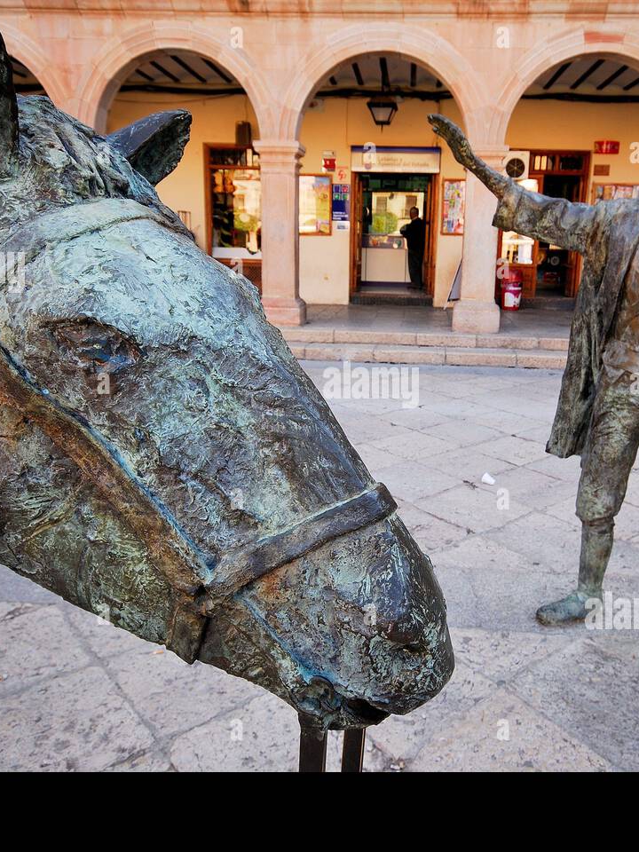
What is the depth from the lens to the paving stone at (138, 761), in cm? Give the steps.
Edge pixels: (109, 769), (175, 770)
Physical size across the view ~ 23.3 cm
Size in the image = sqrt((175 - 109)**2 + (770 - 769)**2) = 66 px
Focal length ~ 700 px
Distance = focal length * physical size / size in the image = 700 * 23.3 / 66 = 247.1 cm
